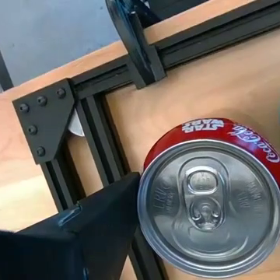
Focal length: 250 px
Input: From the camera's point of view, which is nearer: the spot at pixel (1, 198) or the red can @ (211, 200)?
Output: The red can @ (211, 200) is the nearer one.
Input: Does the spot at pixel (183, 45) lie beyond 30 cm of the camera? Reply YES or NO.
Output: NO
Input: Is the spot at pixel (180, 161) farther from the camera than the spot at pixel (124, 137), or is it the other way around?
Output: The farther one is the spot at pixel (124, 137).
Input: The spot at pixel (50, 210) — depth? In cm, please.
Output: About 27.8 cm from the camera.
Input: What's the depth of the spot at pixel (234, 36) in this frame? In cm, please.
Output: About 16.5 cm.
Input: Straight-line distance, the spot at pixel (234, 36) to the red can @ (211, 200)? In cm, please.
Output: Close to 12.6 cm.
